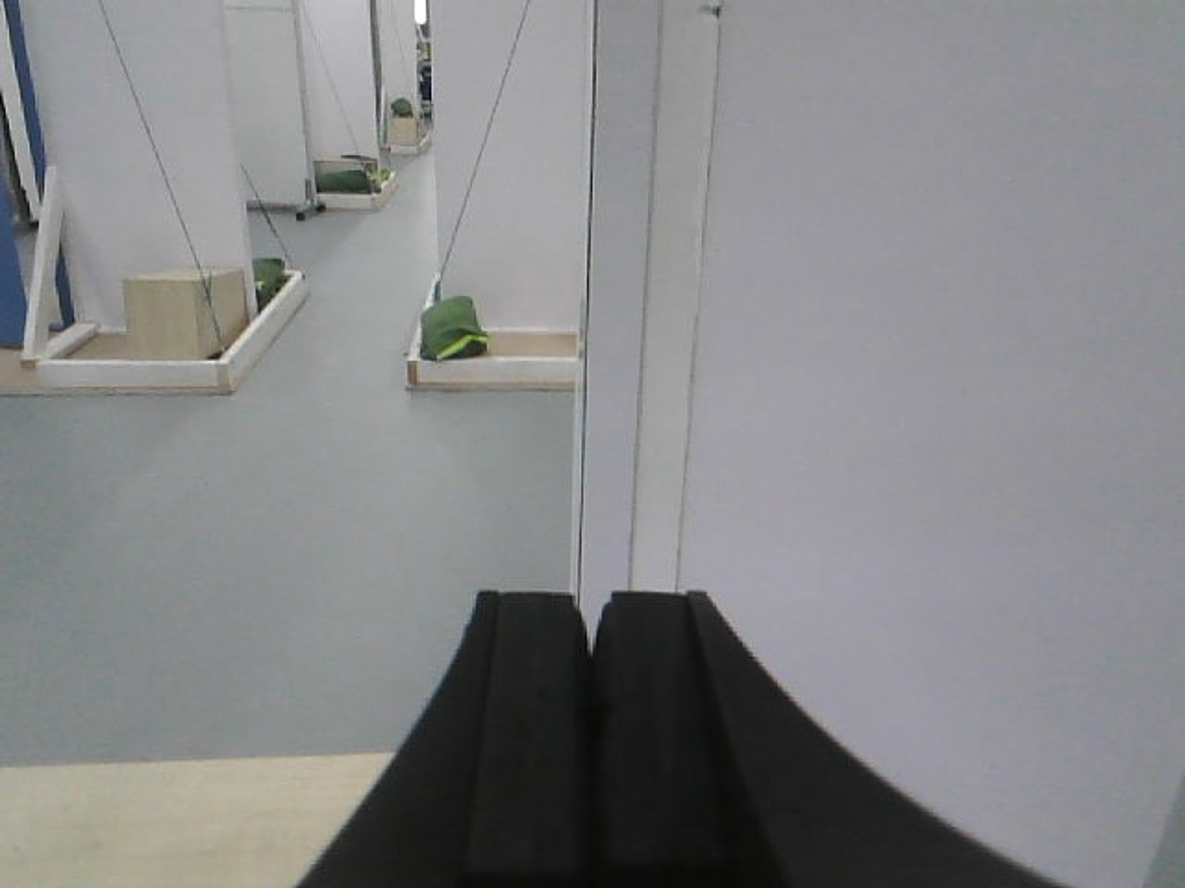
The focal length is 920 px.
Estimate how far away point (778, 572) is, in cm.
59.4
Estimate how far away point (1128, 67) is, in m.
0.489
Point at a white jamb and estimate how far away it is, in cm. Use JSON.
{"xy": [648, 296], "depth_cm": 51.1}
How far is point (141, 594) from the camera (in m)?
2.283
